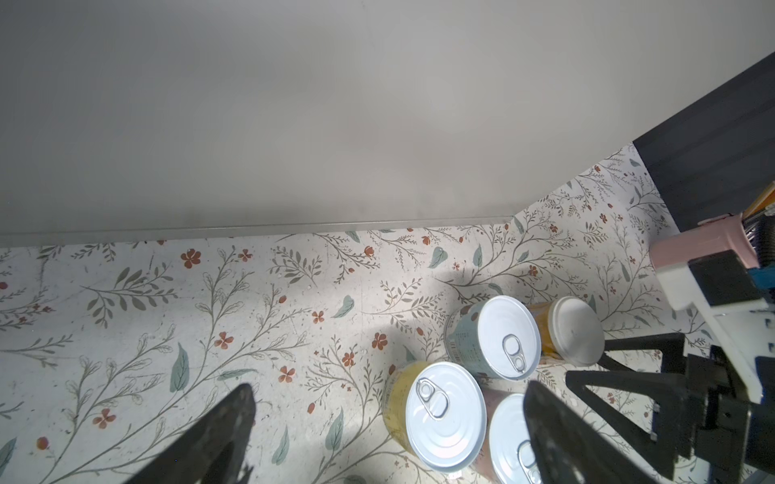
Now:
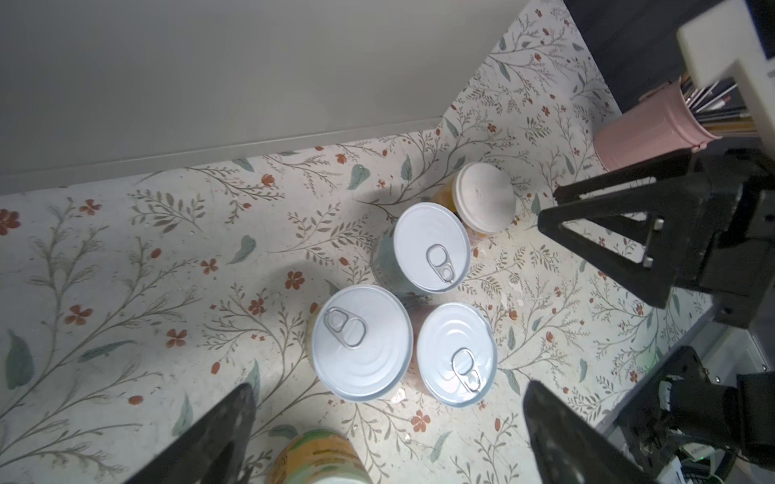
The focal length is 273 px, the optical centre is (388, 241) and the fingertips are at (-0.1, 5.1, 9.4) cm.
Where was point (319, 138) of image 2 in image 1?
[413, 223]
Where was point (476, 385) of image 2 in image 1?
[538, 481]
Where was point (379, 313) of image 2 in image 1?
[459, 392]
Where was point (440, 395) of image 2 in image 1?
[506, 483]
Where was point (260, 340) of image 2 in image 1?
[347, 390]
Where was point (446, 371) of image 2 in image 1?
[512, 460]
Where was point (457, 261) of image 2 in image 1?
[528, 353]
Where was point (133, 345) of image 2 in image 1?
[256, 374]
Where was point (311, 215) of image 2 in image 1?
[398, 286]
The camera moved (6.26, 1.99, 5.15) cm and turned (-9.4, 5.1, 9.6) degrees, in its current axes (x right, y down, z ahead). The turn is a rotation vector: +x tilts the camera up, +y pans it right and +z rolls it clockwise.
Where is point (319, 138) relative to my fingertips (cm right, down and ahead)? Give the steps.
Same point in image 1: (413, 223)
Lens distortion: small
With the camera's turn undone = (413, 223) rotated by (9.4, -5.1, -9.6) degrees = (382, 175)
Parallax in x = 382 − 319 = 63 px
Pixels from centre = 382 − 388 = -6 px
Depth = (focal length × move right − pixels from centre × move ahead) ÷ parallax = (273 × 6.26 − (-6) × 5.15) ÷ 63 = (1708.98 − (-30.9)) ÷ 63 = 1739.88 ÷ 63 = 27.6 cm
Right of the camera ≈ -6.9 cm
Down from the camera ≈ -9.7 cm
From the fingertips = (right, down, depth) − fingertips = (-6.9, -9.7, 27.6) − (-0.1, 5.1, 9.4) = (-6.8, -14.8, 18.2) cm
Would closing now pinch that exact spot? no
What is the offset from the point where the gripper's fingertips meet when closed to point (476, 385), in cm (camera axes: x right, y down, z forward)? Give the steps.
Same point in image 1: (538, 481)
Lens distortion: small
With the camera's turn undone = (538, 481) rotated by (9.4, -5.1, -9.6) degrees = (522, 382)
Parallax in x = 522 − 476 = 46 px
Pixels from centre = 522 − 388 = 134 px
Depth = (focal length × move right − pixels from centre × move ahead) ÷ parallax = (273 × 6.26 − 134 × 5.15) ÷ 46 = (1708.98 − 690.1) ÷ 46 = 1018.88 ÷ 46 = 22.1 cm
Right of the camera ≈ 7.2 cm
Down from the camera ≈ 11.0 cm
From the fingertips = (right, down, depth) − fingertips = (7.2, 11.0, 22.1) − (-0.1, 5.1, 9.4) = (7.3, 5.9, 12.7) cm
Would closing now pinch that exact spot? no
